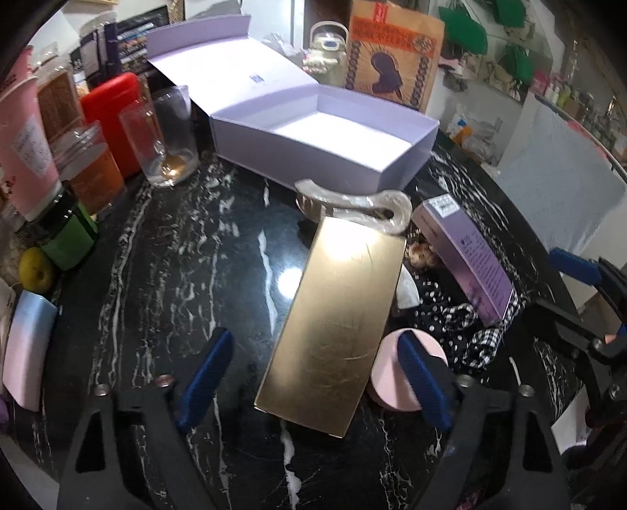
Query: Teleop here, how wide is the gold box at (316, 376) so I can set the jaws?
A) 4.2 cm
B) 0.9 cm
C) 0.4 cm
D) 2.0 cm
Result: A
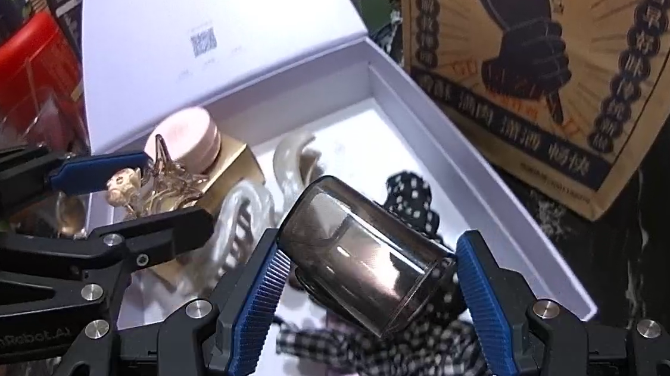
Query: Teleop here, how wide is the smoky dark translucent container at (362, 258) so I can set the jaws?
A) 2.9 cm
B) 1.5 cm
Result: A
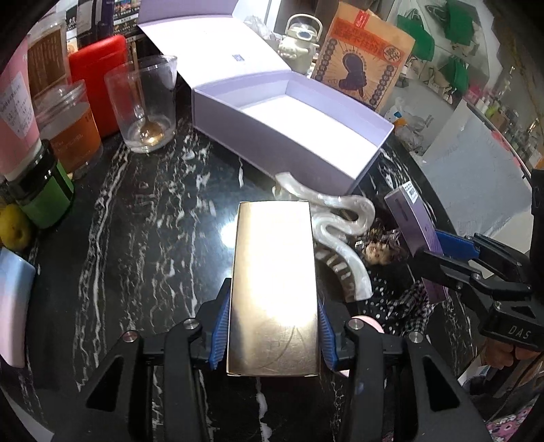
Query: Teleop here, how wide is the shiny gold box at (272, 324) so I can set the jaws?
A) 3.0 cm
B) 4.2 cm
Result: B
